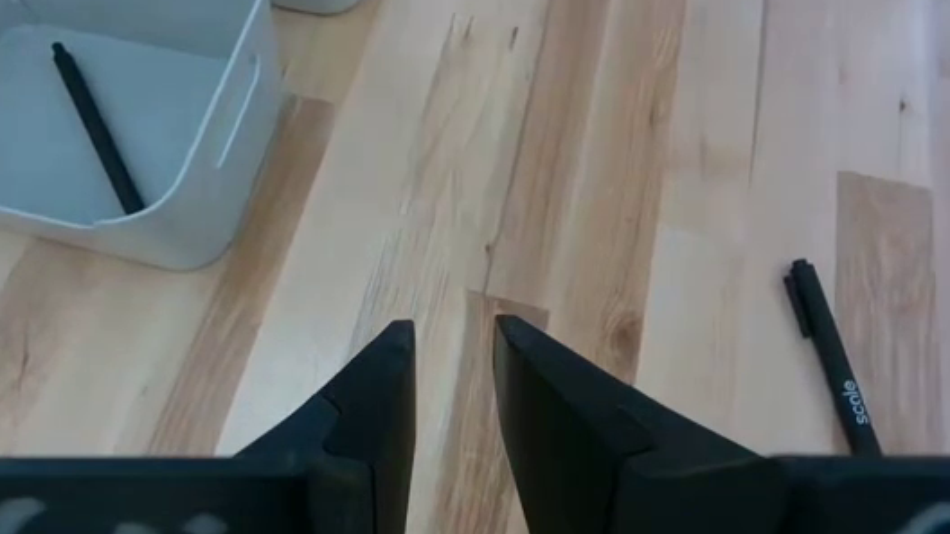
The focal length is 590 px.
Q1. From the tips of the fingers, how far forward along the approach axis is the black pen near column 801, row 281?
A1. 0.159 metres

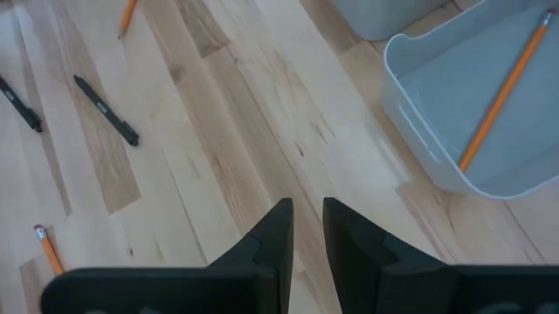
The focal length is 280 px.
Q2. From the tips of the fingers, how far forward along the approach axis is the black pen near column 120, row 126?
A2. 0.231 metres

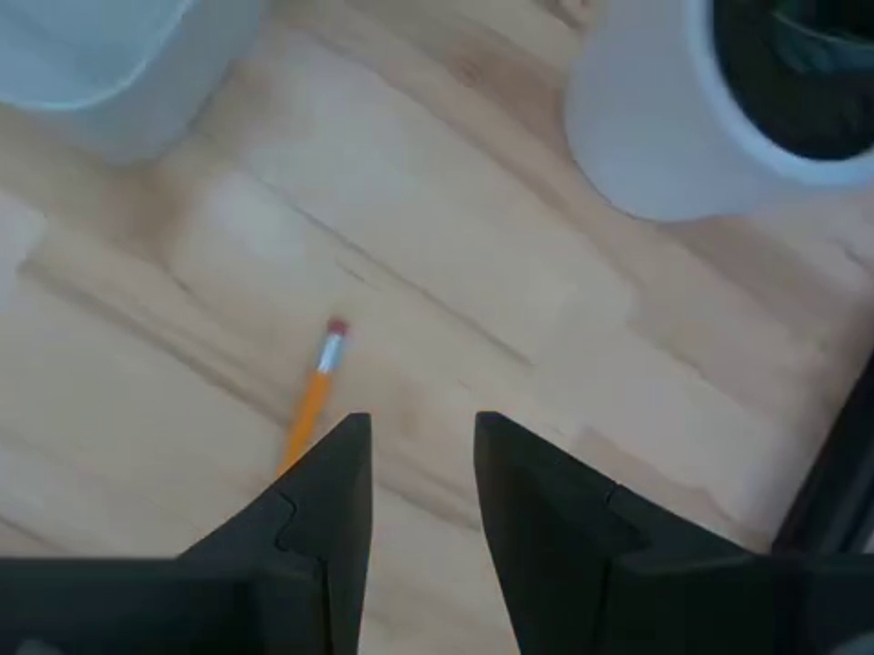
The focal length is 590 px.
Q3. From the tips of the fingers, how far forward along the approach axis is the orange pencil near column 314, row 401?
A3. 0.102 metres

